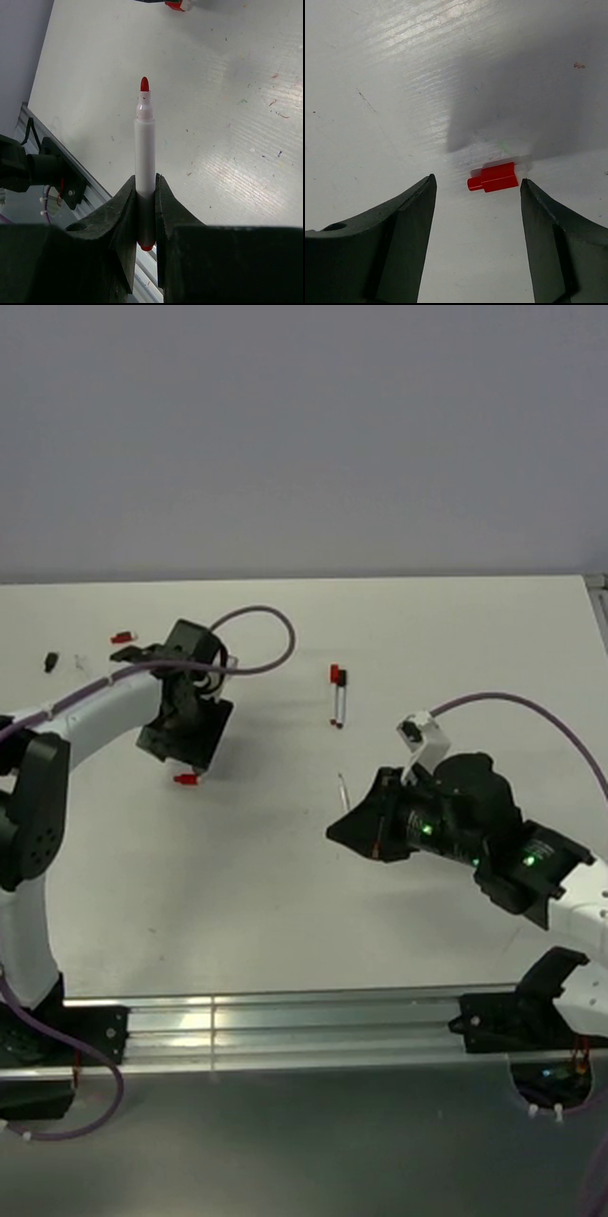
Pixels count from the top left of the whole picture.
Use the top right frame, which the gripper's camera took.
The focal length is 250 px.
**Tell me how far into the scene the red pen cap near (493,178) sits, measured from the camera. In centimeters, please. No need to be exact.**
Looks like 16 centimeters.

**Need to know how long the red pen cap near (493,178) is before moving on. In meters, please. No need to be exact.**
I'd guess 0.03 meters.

